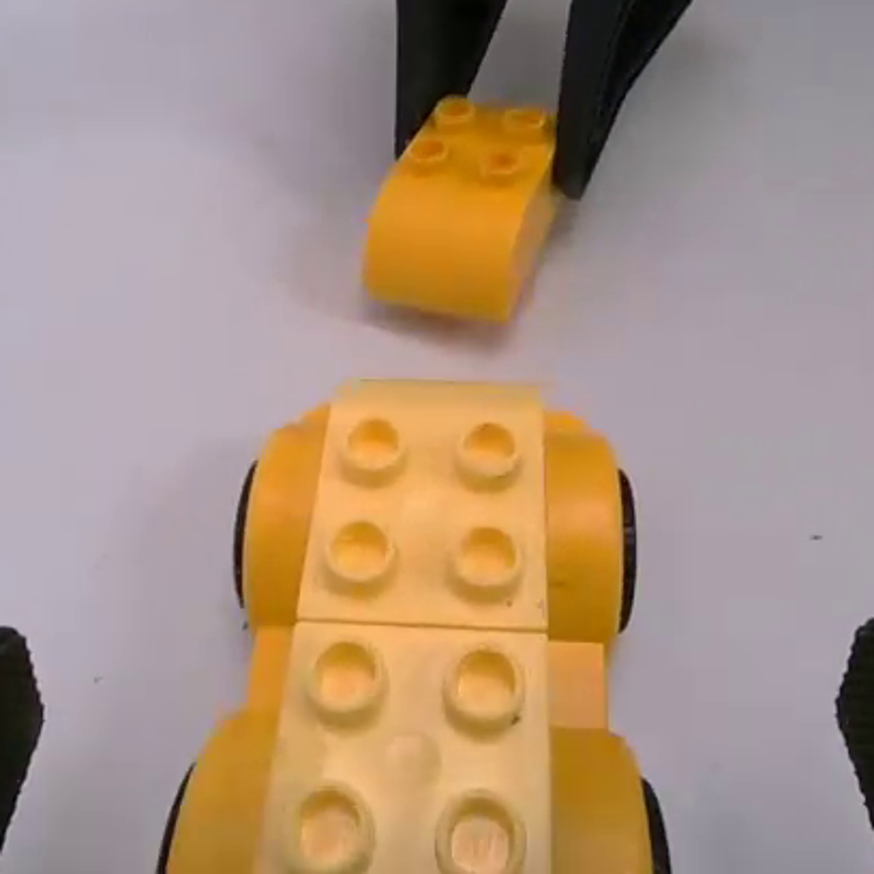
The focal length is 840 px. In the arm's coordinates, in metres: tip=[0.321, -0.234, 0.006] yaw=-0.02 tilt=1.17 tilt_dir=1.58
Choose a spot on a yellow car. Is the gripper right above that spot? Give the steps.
Yellow car: pixel (410, 628)
Where the gripper would land: (445, 684)
Gap right in the picture ≈ -0.004 m
Gap up in the picture ≈ 0.007 m
Picture right, in the arm's axes = (cos(yaw), sin(yaw)) = (cos(-0.02), sin(-0.02)) = (1.000, -0.020)
Picture up, in the arm's axes = (-sin(yaw), cos(yaw)) = (0.020, 1.000)
Move = gap right * picture right + gap up * picture up = -0.004 * (1.000, -0.020) + 0.007 * (0.020, 1.000) = (-0.004, 0.007) m
Goal = tip + move = (0.321, -0.234) + (-0.004, 0.007) = (0.317, -0.227) m
Length of the move = sqrt((-0.004)^2 + 0.007^2) = 0.008 m
Lined up (within 0.02 m)? 0.008 < 0.02, so yes
